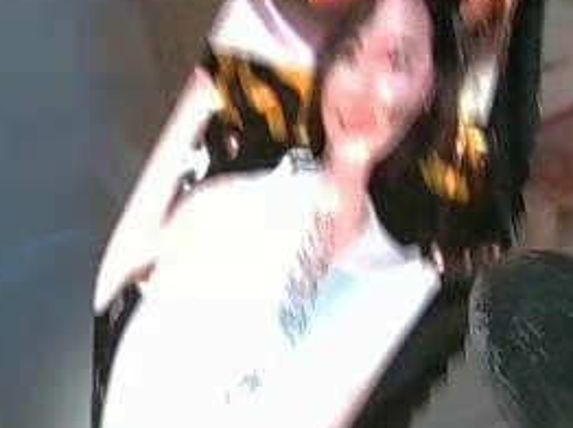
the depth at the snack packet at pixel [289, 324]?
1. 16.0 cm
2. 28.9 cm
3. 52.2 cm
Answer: 1
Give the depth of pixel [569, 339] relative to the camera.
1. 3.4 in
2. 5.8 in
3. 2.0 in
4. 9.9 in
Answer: 1
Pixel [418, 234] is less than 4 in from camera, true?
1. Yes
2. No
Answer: 2
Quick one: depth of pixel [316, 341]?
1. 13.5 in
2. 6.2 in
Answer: 2
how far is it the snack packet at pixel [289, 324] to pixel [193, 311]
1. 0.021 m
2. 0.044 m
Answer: 1
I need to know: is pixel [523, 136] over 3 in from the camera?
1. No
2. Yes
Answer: 2
